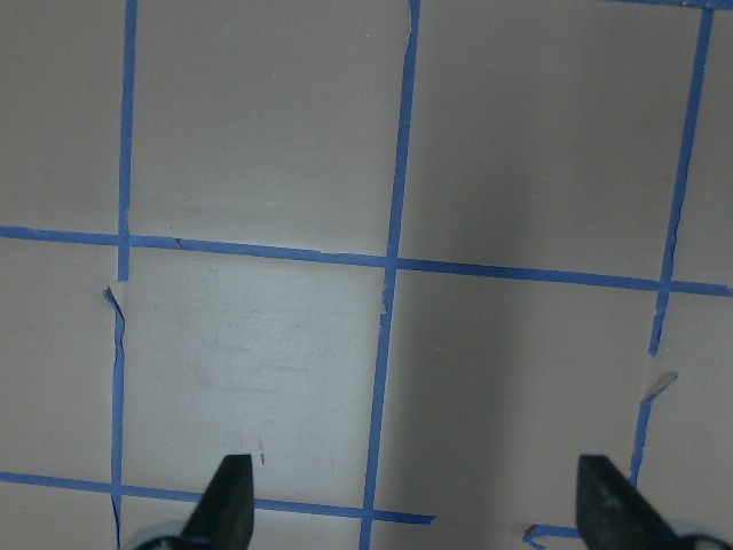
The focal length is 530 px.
Input: Tell me how far into the scene pixel 68,265 sits, measured from the camera. Round it. Tell me briefly.
Output: The picture puts pixel 68,265 at a depth of 0.48 m.
Input: How far is pixel 494,490 from me, looking through this camera? Round it. Use a full sentence.
Output: From the viewpoint of this photo, pixel 494,490 is 0.49 m away.
Input: So how far is pixel 536,244 from pixel 68,265? Round it. Tell me briefly.
Output: The straight-line distance between pixel 536,244 and pixel 68,265 is 0.42 m.
Input: How far into the scene is pixel 536,244, counting from the camera? Round it. Tell me briefly.
Output: The distance between the lens and pixel 536,244 is 0.46 m.
Input: If you stretched a string from pixel 447,207 straight to pixel 436,295, how long would it be? Round it. Tell me briefly.
Output: The straight-line distance between pixel 447,207 and pixel 436,295 is 0.08 m.
Input: Say how much deeper pixel 447,207 sits than pixel 233,517. Round it. Use a full sentence.
Output: With pixel 233,517 set to zero depth, pixel 447,207 sits at 0.33 m.
Input: what depth is pixel 436,295 at
Round it. Tell me briefly.
Output: Judging by eye, pixel 436,295 is 0.47 m from the camera.
Input: Based on this photo, what's the distance between pixel 494,490 and pixel 175,169? Round it. Tell me briefly.
Output: Straight-line distance, pixel 494,490 to pixel 175,169: 0.41 m.
